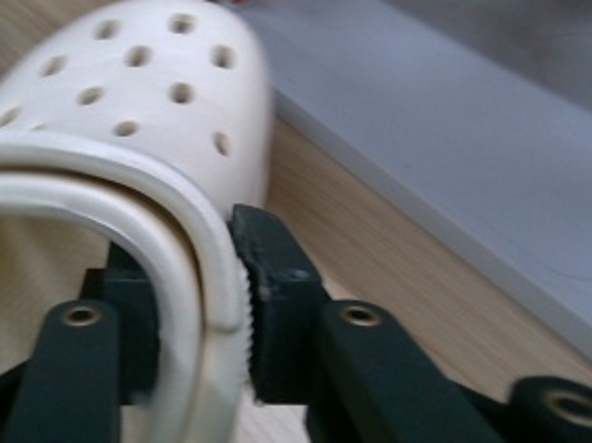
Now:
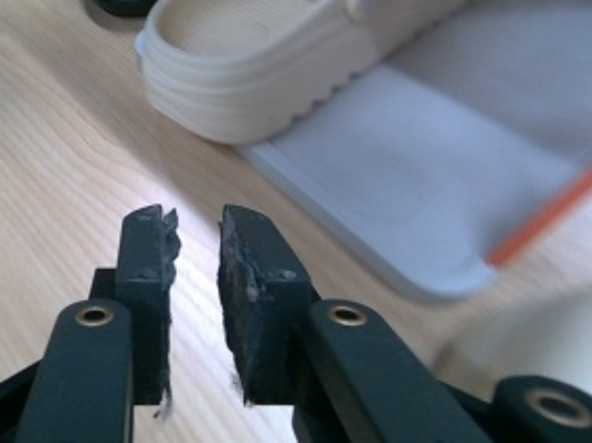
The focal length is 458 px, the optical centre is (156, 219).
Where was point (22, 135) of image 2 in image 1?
hidden
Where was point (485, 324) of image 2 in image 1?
out of view
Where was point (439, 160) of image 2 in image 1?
out of view
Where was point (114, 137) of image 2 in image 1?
hidden
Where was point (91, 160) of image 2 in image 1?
hidden
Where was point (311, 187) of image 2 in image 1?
[464, 209]
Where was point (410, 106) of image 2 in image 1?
[560, 116]
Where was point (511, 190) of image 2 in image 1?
out of view
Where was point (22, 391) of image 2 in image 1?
on the gripper
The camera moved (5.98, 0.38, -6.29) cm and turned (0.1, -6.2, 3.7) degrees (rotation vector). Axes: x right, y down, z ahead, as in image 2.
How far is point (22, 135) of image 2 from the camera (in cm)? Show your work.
Same point in image 1: hidden, so can't triangulate
Estimated depth: about 28.2 cm
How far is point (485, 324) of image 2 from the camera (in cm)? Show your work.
Same point in image 1: out of view, so can't triangulate
Estimated depth: about 18.8 cm
